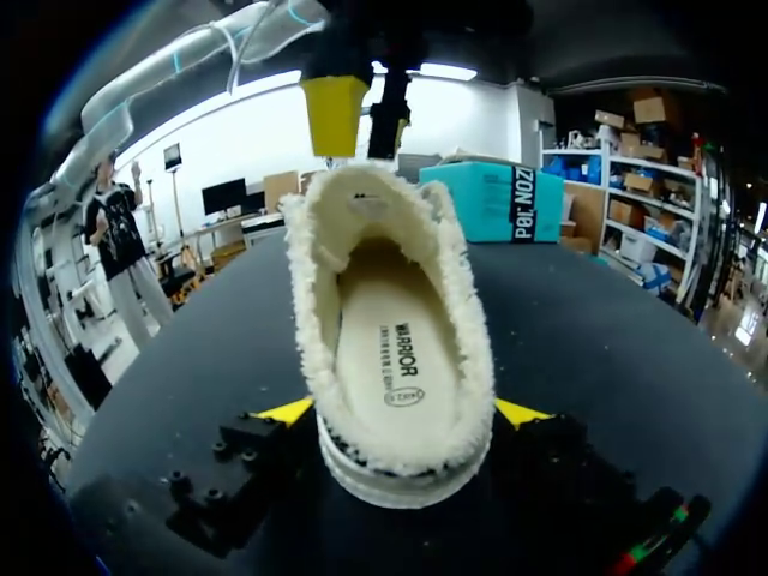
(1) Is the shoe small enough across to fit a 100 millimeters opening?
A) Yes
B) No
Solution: A
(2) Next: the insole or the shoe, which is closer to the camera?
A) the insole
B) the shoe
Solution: A
